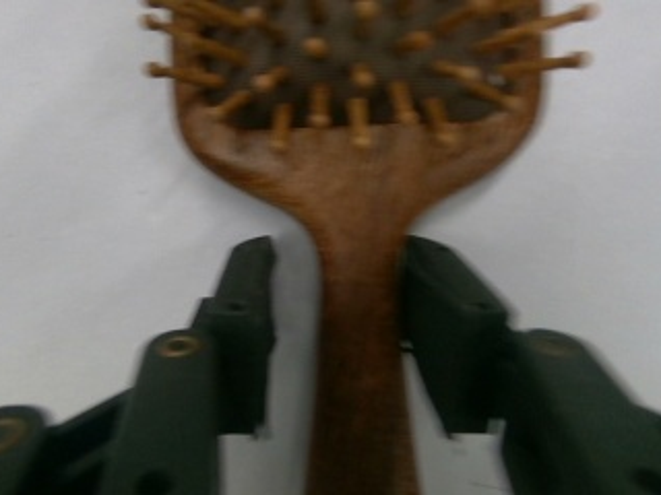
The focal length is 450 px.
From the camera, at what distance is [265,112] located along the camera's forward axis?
88mm

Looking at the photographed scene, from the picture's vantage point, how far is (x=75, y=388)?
0.353 feet

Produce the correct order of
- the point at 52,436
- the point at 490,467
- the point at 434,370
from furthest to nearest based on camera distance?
the point at 490,467, the point at 434,370, the point at 52,436

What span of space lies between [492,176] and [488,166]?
22 mm

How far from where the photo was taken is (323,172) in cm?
8.8

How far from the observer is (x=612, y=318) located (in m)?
0.112

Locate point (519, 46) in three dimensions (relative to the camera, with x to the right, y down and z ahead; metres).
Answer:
(0.036, -0.038, 0.088)

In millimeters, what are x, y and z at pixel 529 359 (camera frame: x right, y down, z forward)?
(27, 15, 63)

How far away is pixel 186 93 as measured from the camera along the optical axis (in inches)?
3.45

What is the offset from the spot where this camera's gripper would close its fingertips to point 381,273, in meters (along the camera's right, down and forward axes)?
(0.010, -0.003, -0.026)

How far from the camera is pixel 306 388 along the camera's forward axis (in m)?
0.109

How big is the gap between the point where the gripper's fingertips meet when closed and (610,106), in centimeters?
8.0

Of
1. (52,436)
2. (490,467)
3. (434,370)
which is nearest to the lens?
(52,436)

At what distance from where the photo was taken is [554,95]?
0.114m

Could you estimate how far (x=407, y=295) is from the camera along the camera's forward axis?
0.086 meters

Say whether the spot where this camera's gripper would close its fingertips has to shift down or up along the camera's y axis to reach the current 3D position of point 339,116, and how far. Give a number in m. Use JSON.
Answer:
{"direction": "up", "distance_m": 0.033}

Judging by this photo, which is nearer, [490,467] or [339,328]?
[339,328]

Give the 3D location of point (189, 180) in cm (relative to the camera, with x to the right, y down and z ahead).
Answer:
(-3.6, -1.7, 11.1)

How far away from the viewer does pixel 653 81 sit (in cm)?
11.5

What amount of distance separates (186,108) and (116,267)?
47 mm

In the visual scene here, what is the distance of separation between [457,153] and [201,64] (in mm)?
53

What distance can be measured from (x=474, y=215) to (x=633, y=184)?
0.126 ft

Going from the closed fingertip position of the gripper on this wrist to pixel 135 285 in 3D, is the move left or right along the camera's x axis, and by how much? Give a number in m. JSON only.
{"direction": "left", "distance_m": 0.049}

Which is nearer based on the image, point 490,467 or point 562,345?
point 562,345

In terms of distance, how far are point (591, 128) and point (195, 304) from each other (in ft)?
0.348
